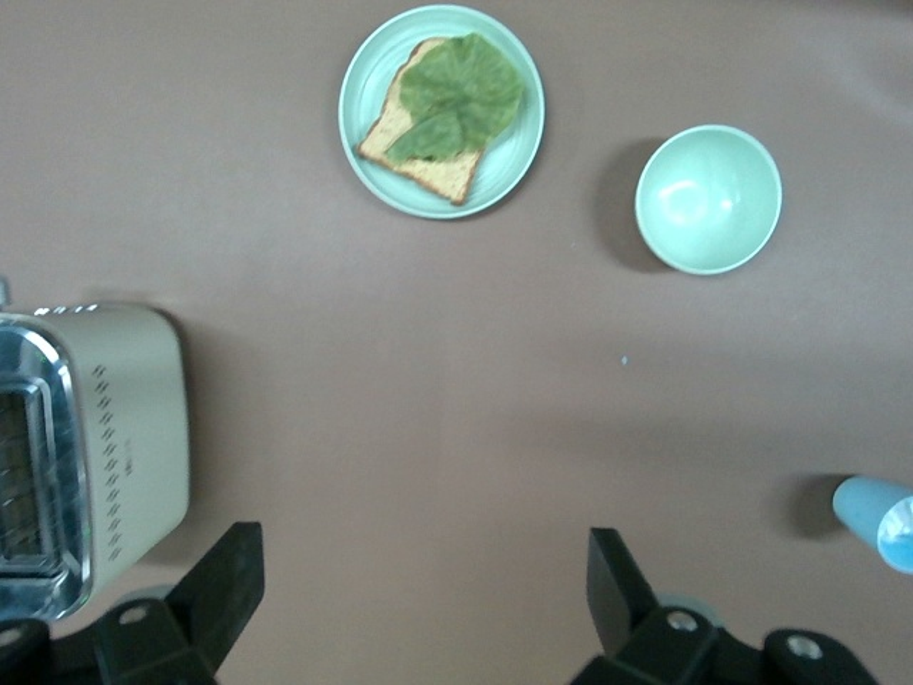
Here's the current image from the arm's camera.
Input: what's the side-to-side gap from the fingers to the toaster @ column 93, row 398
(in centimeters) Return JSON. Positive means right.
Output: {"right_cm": -28.4}
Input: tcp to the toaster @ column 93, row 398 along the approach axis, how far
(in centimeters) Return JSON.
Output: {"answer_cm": 27.4}
